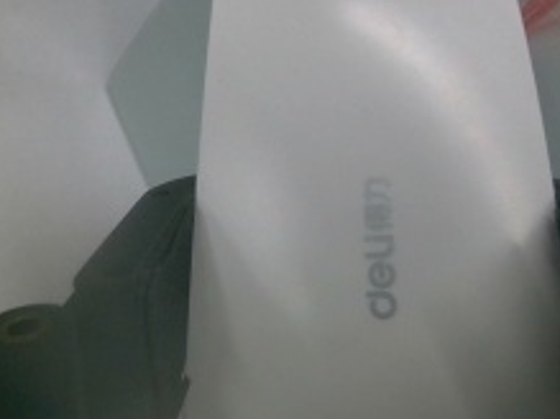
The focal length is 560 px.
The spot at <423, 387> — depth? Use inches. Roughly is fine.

3 inches.

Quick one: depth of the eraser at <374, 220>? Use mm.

84 millimeters.

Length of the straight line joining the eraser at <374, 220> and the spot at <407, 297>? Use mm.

12 millimeters.

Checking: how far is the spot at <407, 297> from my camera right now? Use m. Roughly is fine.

0.08 meters.

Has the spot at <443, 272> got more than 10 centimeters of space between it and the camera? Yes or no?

No.

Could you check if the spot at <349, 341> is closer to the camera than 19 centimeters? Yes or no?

Yes.

